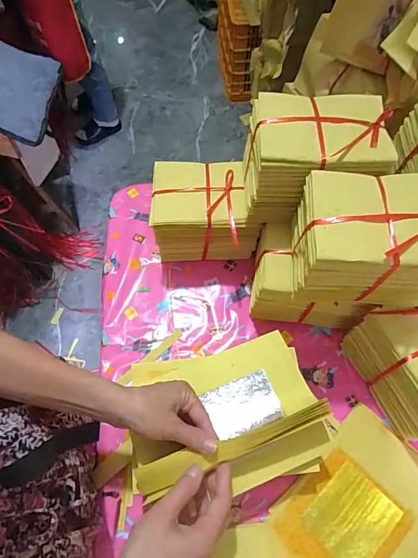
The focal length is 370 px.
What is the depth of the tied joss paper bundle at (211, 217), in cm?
61.2
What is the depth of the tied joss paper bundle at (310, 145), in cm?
49.6
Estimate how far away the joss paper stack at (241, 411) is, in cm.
44.2
